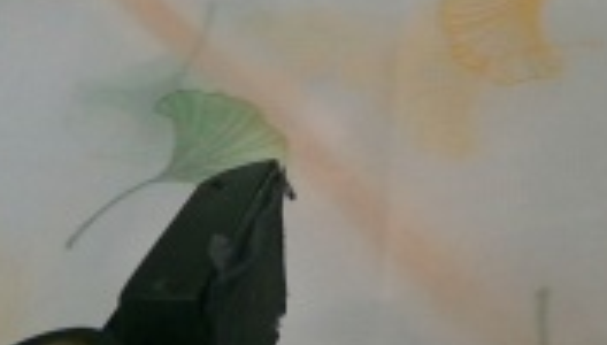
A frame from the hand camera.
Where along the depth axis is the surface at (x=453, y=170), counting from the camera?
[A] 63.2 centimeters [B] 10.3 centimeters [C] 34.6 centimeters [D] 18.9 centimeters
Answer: D
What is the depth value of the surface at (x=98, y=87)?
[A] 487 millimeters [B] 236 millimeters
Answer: B
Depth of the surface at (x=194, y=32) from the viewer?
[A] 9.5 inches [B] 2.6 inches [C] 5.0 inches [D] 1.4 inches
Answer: A
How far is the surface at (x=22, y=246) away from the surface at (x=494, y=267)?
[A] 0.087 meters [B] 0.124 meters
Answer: B
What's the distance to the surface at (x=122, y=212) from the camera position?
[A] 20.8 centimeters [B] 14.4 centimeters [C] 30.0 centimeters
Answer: A
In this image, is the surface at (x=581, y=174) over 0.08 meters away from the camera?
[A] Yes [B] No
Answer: A
